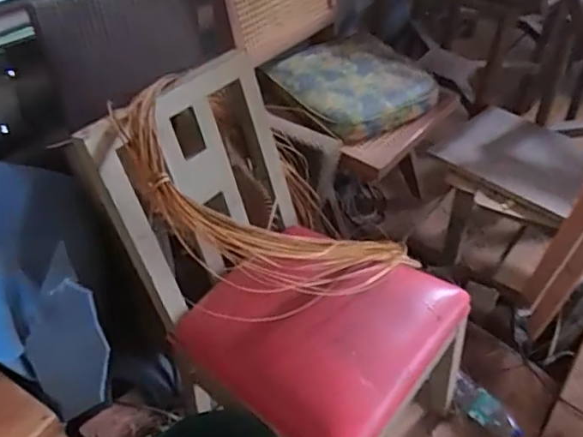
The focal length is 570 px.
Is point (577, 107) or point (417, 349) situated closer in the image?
point (417, 349)

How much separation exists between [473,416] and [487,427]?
0.039 m

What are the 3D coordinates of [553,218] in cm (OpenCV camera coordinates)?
(66.5, -0.1, 140.7)

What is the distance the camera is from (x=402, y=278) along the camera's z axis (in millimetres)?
1172

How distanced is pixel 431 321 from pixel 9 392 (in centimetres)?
83.7

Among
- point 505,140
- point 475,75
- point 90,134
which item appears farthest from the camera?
point 475,75

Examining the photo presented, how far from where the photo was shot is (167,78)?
1.068m

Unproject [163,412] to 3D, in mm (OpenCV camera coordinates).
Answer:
(-320, 487, 1435)

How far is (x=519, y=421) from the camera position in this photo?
137.3 cm

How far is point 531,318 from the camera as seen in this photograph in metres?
1.488

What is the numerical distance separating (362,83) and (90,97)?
2.407 ft

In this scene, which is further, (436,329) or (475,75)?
(475,75)

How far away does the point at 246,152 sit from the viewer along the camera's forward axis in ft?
4.018

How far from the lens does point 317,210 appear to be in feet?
4.581

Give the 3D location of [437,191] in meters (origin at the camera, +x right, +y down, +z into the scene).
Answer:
(0.504, -0.093, 1.929)

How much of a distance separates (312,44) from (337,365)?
1.045m

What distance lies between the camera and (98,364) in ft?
3.670

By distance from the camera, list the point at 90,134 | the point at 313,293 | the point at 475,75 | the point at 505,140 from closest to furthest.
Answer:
1. the point at 90,134
2. the point at 313,293
3. the point at 505,140
4. the point at 475,75

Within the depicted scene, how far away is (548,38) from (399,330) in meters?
1.313

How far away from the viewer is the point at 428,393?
1.405m

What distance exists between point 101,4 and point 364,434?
3.852 ft

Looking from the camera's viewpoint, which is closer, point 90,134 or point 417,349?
point 90,134

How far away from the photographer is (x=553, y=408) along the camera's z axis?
55.29 inches
